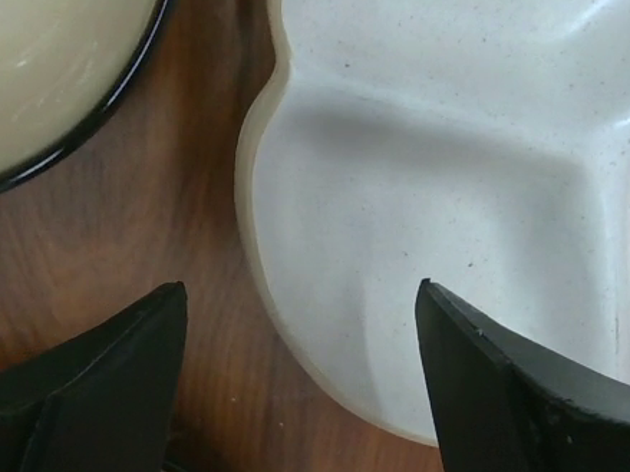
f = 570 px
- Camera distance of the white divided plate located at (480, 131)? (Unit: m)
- about 0.155 meters
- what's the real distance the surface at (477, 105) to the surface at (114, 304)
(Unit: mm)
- about 133 millimeters
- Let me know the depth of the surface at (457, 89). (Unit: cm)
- about 15.3 centimeters
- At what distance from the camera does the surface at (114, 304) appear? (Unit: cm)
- about 19.2 centimeters
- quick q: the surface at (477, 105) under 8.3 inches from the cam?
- yep
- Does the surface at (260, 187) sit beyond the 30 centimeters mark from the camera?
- nope
